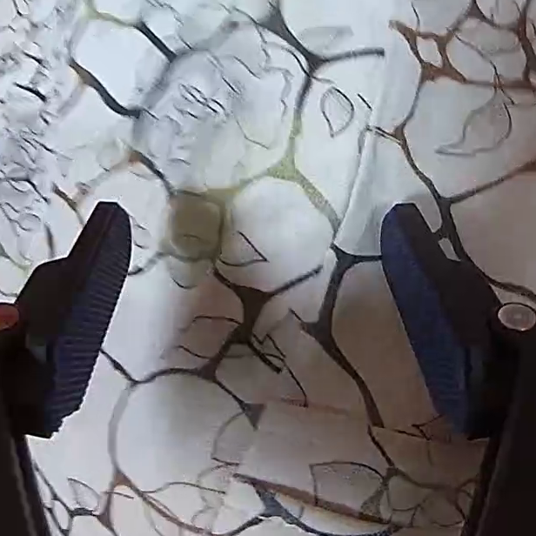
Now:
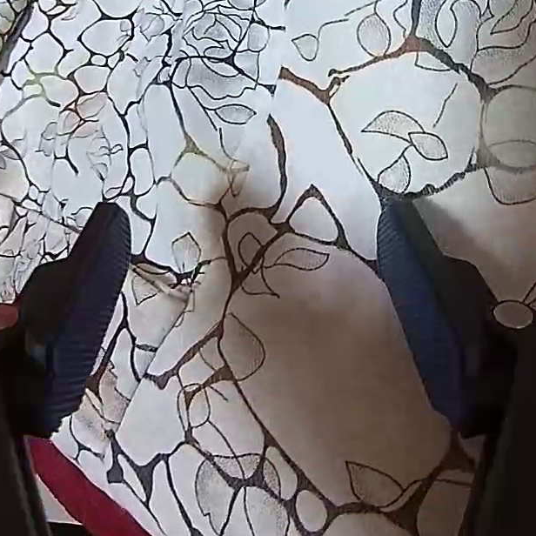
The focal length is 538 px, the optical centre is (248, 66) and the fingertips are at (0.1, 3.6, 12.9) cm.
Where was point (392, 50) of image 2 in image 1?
[119, 163]
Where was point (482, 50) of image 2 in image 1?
[171, 161]
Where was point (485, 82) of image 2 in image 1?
[171, 187]
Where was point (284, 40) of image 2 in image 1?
[54, 161]
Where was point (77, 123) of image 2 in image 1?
out of view
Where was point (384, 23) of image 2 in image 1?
[115, 143]
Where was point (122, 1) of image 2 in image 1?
out of view
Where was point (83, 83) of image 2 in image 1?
out of view
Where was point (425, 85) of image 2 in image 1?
[138, 189]
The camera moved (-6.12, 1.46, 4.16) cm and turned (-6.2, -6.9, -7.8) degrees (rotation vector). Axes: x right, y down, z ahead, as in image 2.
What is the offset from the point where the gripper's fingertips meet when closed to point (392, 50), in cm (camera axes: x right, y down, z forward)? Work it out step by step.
In image 1: (119, 163)
Lens distortion: small
Corrected for the turn = (119, 163) rotated by (6.2, 6.9, 7.8) degrees = (179, 89)
Shift in x = 179 - 392 = -213 px
Pixels from centre = 179 - 248 = -69 px
Depth = (focal length * move right - pixels from centre * move ahead) / shift = (538 * (-6.12) - (-69) * 4.16) / (-213) = (-3292.56 - (-287.04)) / (-213) = -3005.52 / (-213) = 14.1 cm
Right of the camera = (x - centre x) * depth / focal length = (392 - 248) * 14.1 / 538 = 3.8 cm
Down from the camera = (y - centre y) * depth / focal length = (50 - 66) * 14.1 / 538 = -0.4 cm
Offset = (right, down, depth) - fingertips = (3.8, -0.4, 14.1) - (0.1, 3.6, 12.9) = (3.7, -4.0, 1.2) cm
Between the fingers? no
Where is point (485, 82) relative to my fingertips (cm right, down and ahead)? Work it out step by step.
In image 1: (171, 187)
Lens distortion: too large to triangulate
Depth ~ 11.3 cm
Right of the camera ~ 5.3 cm
Down from the camera ~ 0.4 cm
Offset = (right, down, depth) - fingertips = (5.3, 0.4, 11.3) - (0.1, 3.6, 12.9) = (5.2, -3.2, -1.6) cm
Between the fingers? no
